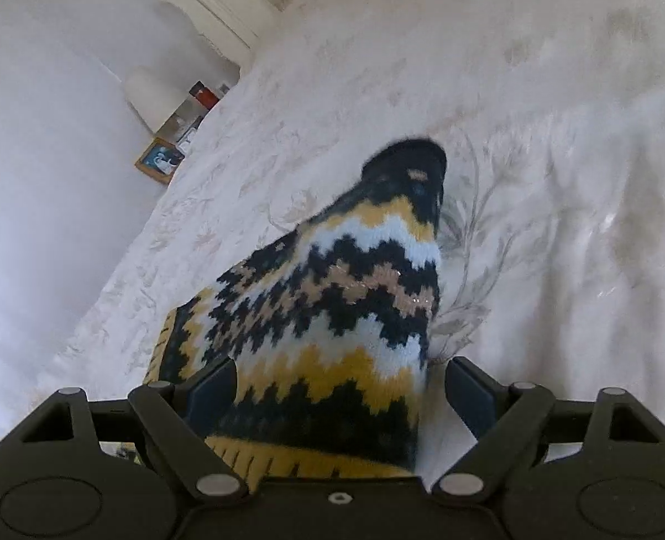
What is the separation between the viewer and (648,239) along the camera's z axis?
0.382ft

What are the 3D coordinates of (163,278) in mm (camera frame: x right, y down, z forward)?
(-209, 11, 483)

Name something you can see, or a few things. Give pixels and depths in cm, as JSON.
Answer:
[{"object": "bedspread", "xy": [585, 183], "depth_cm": 15.0}]

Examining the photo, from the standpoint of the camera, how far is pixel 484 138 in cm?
21.3

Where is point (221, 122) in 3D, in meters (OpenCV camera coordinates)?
(-0.232, -0.307, 0.805)

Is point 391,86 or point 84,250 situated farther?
point 84,250

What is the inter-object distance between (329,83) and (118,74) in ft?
4.572

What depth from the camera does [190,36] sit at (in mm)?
1214

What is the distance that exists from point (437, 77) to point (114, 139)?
1475 millimetres

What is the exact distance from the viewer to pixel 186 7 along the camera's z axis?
1.078 m

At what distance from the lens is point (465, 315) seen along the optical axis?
163 millimetres

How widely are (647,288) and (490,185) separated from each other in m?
0.099

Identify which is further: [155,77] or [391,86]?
[155,77]

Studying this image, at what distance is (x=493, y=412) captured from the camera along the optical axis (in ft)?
0.303

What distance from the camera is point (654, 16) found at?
0.514 feet

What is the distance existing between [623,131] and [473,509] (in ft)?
0.582

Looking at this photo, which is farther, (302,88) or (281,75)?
(281,75)

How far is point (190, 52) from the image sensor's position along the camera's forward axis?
126.4 cm
